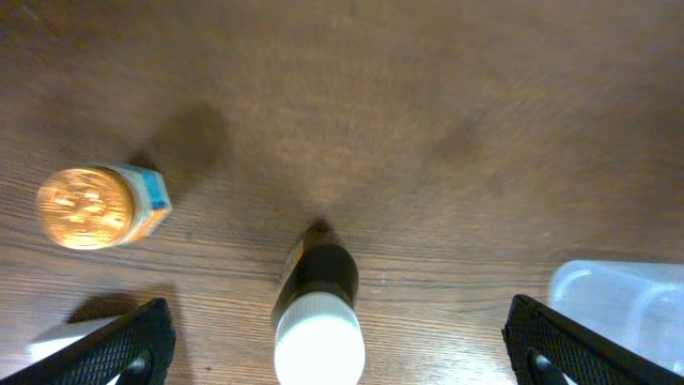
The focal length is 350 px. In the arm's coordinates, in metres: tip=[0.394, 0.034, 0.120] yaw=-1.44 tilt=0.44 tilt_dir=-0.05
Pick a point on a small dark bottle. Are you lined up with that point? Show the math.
Small dark bottle: pixel (319, 338)
Going straight down, the gripper lands at: (331, 276)
Error right in the image ≈ -0.005 m
Error up in the image ≈ -0.013 m
Image right, in the arm's axes = (cos(yaw), sin(yaw)) = (cos(-1.44), sin(-1.44)) = (0.130, -0.991)
Image up, in the arm's axes = (-sin(yaw), cos(yaw)) = (0.991, 0.130)
Move = error right · image right + error up · image up = -0.005 · (0.130, -0.991) + (-0.013) · (0.991, 0.130) = (-0.014, 0.003) m
Goal = tip + move = (0.394, 0.034) + (-0.014, 0.003) = (0.380, 0.037) m
Distance to move = √((-0.014)² + 0.003²) = 0.014 m
Lined up (within 0.02 m)? 0.014 < 0.02, so yes
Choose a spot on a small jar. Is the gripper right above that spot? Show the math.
Small jar: pixel (103, 203)
Going straight down, the gripper lands at: (331, 276)
Error right in the image ≈ -0.104 m
Error up in the image ≈ 0.026 m
Image right, in the arm's axes = (cos(yaw), sin(yaw)) = (cos(-1.44), sin(-1.44)) = (0.130, -0.991)
Image up, in the arm's axes = (-sin(yaw), cos(yaw)) = (0.991, 0.130)
Move = error right · image right + error up · image up = -0.104 · (0.130, -0.991) + 0.026 · (0.991, 0.130) = (0.012, 0.106) m
Goal = tip + move = (0.394, 0.034) + (0.012, 0.106) = (0.406, 0.140) m
Distance to move = √(0.012² + 0.106²) = 0.107 m
Lined up (within 0.02 m)? 0.107 ≥ 0.02, so no
